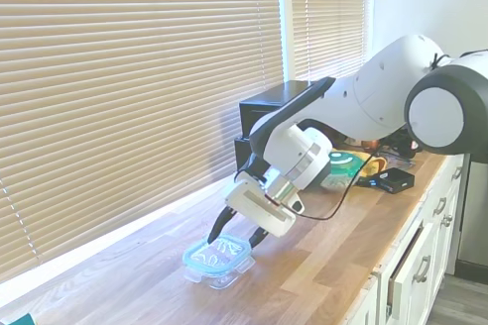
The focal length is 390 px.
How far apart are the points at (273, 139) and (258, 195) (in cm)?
17.0
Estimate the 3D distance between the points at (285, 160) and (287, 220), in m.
0.218
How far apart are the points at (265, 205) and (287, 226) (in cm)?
8.7
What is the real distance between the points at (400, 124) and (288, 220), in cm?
42.0
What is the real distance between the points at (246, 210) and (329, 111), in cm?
34.1
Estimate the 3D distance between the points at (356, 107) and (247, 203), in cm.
37.3
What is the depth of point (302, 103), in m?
0.660
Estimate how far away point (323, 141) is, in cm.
85.0
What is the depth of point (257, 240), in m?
0.939
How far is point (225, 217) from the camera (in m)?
0.873
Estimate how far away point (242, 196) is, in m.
0.857
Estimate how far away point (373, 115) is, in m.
0.580
